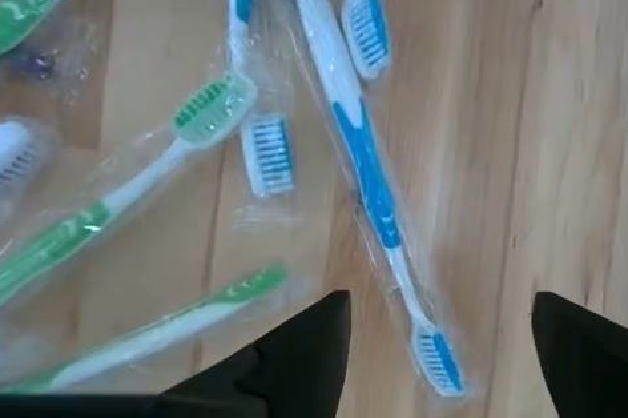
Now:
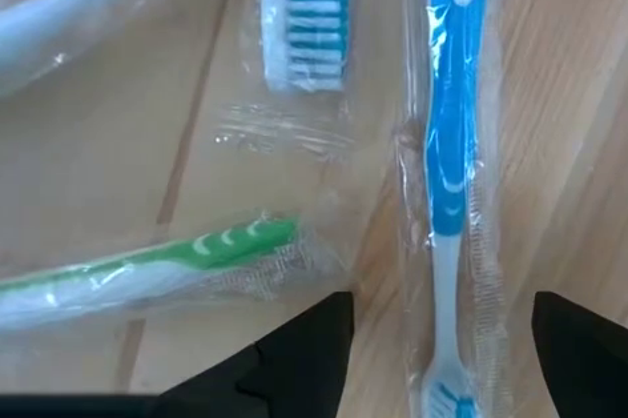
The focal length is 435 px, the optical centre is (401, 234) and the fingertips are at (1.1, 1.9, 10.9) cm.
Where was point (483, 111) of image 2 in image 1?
[386, 177]
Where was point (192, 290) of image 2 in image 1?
[230, 317]
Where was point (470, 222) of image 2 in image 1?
[403, 237]
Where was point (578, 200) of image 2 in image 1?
[445, 228]
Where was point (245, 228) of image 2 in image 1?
[255, 276]
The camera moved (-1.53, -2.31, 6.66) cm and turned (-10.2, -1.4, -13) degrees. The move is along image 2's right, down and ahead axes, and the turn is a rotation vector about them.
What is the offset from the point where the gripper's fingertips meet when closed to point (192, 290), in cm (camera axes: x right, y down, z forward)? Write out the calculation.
In image 1: (230, 317)
Lens distortion: small
Without the rotation = (230, 317) rotated by (10.2, 1.4, 13) degrees = (238, 200)
Parallax in y = 200 - 290 = -90 px
Pixels from centre = 200 - 234 = -34 px
Depth = (focal length · move down - pixels from centre · move ahead) / parallax = (435 · (-2.31) - (-34) · 6.66) / (-90) = (-1004.85 - (-226.44)) / (-90) = -778.41 / (-90) = 8.6 cm
Right of the camera = (x - centre x) · depth / focal length = (192 - 401) · 8.6 / 435 = -4.1 cm
Down from the camera = (y - centre y) · depth / focal length = (290 - 234) · 8.6 / 435 = 1.1 cm
From the fingertips = (right, down, depth) - fingertips = (-4.1, 1.1, 8.6) - (1.1, 1.9, 10.9) = (-5.2, -0.8, -2.3) cm
If I closed now, would that point be between the fingertips? no
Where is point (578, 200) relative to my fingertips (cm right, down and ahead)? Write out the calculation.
In image 1: (445, 228)
Lens distortion: small
Without the rotation = (445, 228) rotated by (10.2, 1.4, 13) degrees = (466, 162)
Parallax in x = 466 - 578 = -112 px
Pixels from centre = 466 - 401 = 65 px
Depth = (focal length · move right - pixels from centre · move ahead) / parallax = (435 · (-1.53) - 65 · 6.66) / (-112) = (-665.55 - 432.9) / (-112) = -1098.45 / (-112) = 9.8 cm
Right of the camera = (x - centre x) · depth / focal length = (578 - 401) · 9.8 / 435 = 4.0 cm
Down from the camera = (y - centre y) · depth / focal length = (200 - 234) · 9.8 / 435 = -0.8 cm
From the fingertips = (right, down, depth) - fingertips = (4.0, -0.8, 9.8) - (1.1, 1.9, 10.9) = (2.9, -2.7, -1.1) cm
If I closed now, would that point be between the fingertips? no
